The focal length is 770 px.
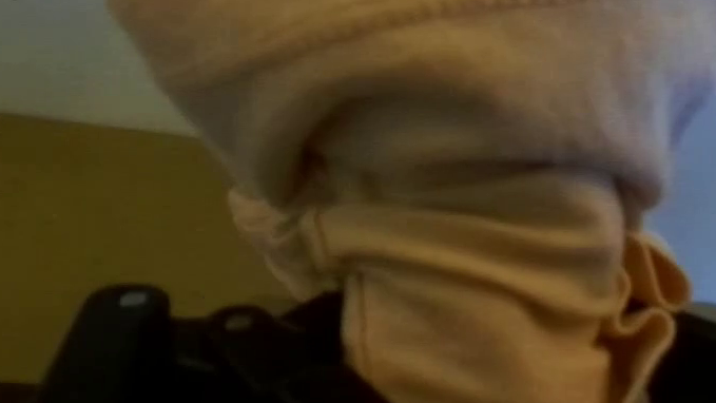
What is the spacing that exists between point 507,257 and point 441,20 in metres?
0.040

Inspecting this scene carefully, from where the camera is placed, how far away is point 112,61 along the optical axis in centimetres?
49.4

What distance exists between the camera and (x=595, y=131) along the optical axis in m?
0.125

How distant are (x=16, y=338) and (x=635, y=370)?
249 millimetres

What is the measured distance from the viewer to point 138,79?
1.649 ft

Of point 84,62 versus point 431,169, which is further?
point 84,62

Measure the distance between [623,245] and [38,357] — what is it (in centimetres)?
23.8

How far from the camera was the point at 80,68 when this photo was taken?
1.615 ft

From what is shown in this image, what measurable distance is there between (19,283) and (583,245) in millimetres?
280

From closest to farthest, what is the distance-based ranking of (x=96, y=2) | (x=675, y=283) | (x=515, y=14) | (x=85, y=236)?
(x=515, y=14) < (x=675, y=283) < (x=85, y=236) < (x=96, y=2)

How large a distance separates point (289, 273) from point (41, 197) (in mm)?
305

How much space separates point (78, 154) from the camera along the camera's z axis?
464 mm

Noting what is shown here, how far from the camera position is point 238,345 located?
11.6cm

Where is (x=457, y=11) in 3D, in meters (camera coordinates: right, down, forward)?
(0.015, -0.029, 0.118)

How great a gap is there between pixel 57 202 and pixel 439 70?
339 mm

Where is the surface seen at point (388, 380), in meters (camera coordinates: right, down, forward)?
(0.005, 0.030, 0.131)

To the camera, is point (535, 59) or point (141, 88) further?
point (141, 88)

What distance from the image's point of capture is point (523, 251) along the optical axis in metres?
0.128

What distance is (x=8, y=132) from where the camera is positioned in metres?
0.475

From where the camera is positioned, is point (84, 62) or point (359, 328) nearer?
point (359, 328)

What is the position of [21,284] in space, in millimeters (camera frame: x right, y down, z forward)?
(-149, 37, 336)

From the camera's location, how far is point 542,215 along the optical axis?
0.420 ft

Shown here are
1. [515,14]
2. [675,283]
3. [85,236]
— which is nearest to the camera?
[515,14]
